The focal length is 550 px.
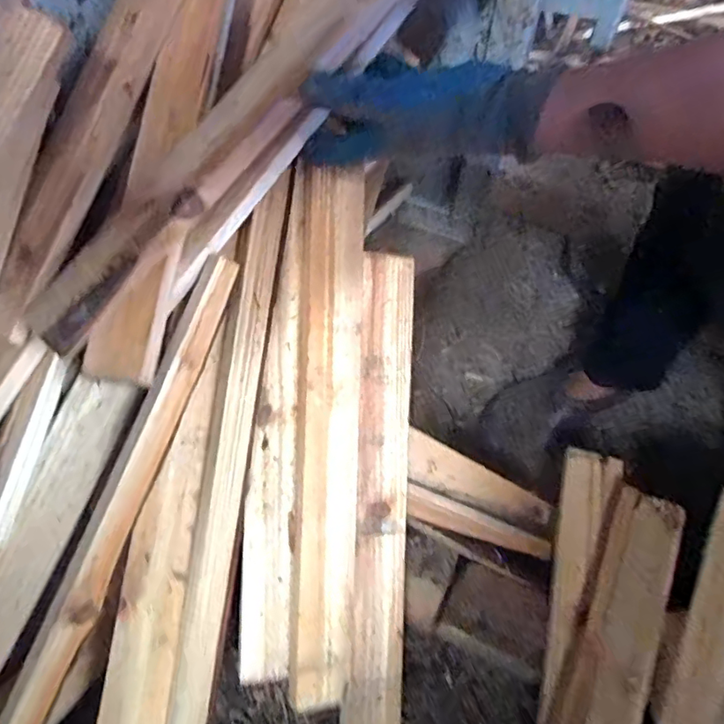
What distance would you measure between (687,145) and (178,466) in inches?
15.34

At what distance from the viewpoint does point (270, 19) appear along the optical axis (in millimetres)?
541

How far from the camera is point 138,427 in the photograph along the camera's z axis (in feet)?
1.366

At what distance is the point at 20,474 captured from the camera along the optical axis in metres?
0.408

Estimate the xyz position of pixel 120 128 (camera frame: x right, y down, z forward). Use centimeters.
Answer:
(-19.8, -18.8, 44.4)

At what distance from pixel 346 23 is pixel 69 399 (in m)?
0.357

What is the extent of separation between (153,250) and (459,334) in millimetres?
532

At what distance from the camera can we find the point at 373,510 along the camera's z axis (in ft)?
1.611

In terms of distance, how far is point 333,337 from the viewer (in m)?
0.486

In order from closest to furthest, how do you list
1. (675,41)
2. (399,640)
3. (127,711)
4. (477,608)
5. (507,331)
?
1. (127,711)
2. (399,640)
3. (477,608)
4. (507,331)
5. (675,41)

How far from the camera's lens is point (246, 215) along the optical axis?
0.444 m

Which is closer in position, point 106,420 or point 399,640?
point 106,420

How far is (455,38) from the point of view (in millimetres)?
593

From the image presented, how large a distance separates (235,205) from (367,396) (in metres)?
0.195

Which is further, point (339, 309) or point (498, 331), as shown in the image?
point (498, 331)

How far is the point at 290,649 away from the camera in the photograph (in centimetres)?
44.7

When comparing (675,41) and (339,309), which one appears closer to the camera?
(339,309)

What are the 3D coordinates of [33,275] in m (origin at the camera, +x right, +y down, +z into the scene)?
(-0.258, -0.067, 0.416)

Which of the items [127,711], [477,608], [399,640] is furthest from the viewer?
[477,608]

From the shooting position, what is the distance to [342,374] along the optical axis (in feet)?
1.598

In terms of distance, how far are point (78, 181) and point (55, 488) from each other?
0.810 feet

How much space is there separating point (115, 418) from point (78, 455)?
0.042m

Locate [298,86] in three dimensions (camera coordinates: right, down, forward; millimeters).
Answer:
(-47, -194, 401)
